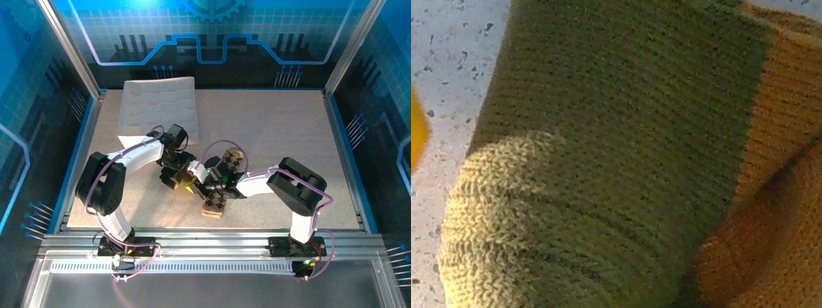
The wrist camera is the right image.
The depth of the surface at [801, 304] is 10.4 centimetres.
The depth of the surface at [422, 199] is 13.6 centimetres.
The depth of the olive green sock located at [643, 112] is 8.6 centimetres.
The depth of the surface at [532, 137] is 8.2 centimetres.
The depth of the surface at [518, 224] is 7.5 centimetres.
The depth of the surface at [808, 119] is 10.4 centimetres.
